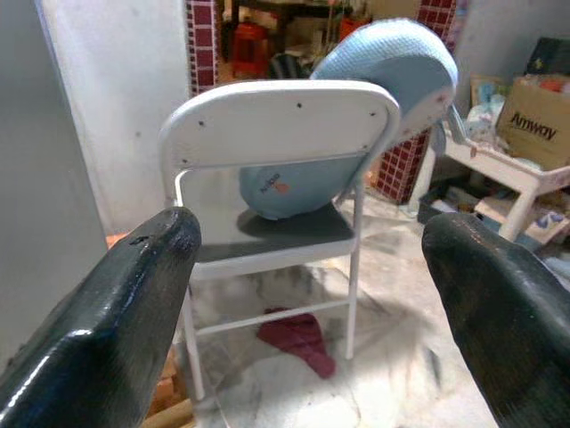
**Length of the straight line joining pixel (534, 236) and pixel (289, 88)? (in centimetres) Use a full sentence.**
A string stretched from pixel (534, 236) to pixel (289, 88) would measure 123.5 centimetres.

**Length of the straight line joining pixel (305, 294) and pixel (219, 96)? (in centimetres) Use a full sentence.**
A string stretched from pixel (305, 294) to pixel (219, 96) would measure 82.2 centimetres.

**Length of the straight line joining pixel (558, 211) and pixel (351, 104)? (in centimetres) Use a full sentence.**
A string stretched from pixel (558, 211) to pixel (351, 104) would measure 116.8 centimetres.

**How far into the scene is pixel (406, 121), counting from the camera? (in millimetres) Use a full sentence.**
In camera coordinates, pixel (406, 121) has a depth of 711 millimetres.

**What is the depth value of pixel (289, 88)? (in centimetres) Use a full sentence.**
Pixel (289, 88) is at a depth of 53.3 centimetres.

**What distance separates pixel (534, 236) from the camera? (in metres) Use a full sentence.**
Pixel (534, 236) sits 1.306 metres from the camera.

